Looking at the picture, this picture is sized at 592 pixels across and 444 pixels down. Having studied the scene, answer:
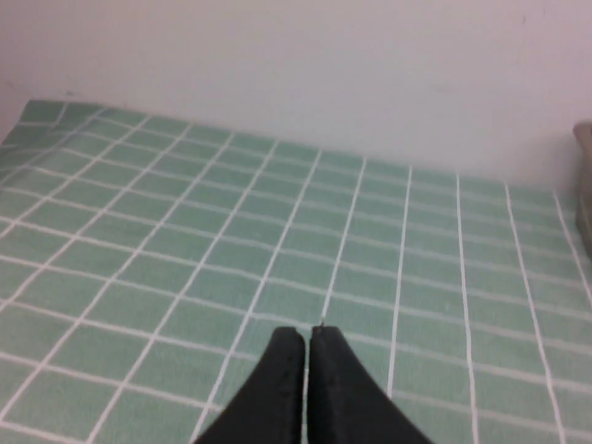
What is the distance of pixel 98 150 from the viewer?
515 mm

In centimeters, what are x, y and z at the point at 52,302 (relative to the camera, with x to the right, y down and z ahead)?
(-14.9, 4.9, 34.2)

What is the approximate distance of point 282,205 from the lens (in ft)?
1.581

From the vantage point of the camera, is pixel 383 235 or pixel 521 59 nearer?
pixel 383 235

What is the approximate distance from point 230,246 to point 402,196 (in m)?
0.191

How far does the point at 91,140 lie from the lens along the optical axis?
529 mm

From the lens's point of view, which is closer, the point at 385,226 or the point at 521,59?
the point at 385,226

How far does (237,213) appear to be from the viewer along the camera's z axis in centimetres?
46.0

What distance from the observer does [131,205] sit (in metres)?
0.445

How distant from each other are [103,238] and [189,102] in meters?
0.236

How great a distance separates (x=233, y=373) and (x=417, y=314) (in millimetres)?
139

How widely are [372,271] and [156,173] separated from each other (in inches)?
8.35

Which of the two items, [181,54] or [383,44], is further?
[181,54]

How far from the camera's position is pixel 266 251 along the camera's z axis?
1.374ft

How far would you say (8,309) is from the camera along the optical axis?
0.332 metres

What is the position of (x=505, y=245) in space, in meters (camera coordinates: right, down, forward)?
(0.179, 0.020, 0.478)

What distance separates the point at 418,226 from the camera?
0.483 metres

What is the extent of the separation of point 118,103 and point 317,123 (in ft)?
0.711

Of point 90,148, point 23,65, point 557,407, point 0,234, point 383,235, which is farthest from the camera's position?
point 23,65

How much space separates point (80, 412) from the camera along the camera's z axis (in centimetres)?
28.0

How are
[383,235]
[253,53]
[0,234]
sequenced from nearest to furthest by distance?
[0,234] < [383,235] < [253,53]

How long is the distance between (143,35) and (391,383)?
1.378 ft

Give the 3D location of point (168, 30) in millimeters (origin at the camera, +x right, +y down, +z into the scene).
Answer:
(-126, -189, 553)
